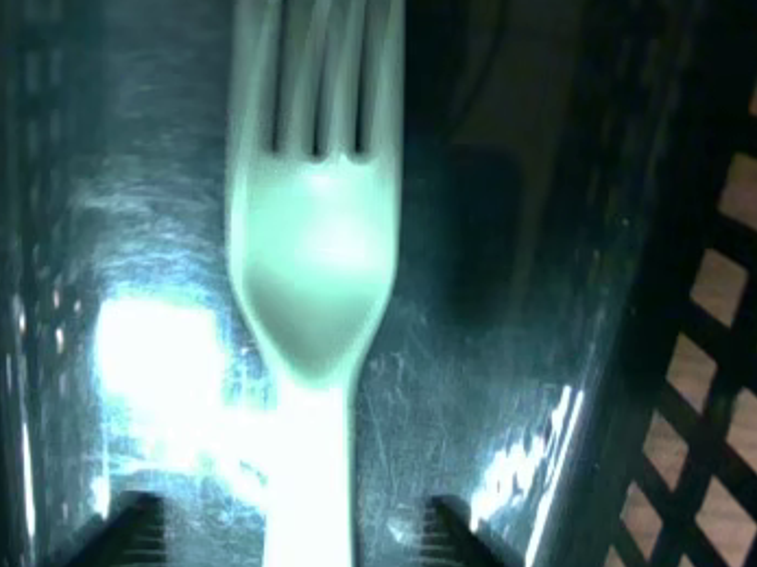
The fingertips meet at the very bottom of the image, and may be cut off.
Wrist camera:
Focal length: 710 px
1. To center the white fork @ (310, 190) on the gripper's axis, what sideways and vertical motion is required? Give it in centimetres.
The sideways and vertical offset from the gripper's axis to the white fork @ (310, 190) is 0.3 centimetres right and 4.4 centimetres up.
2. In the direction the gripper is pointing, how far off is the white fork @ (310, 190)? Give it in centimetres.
The axial distance from the jaws to the white fork @ (310, 190) is 1.9 centimetres.
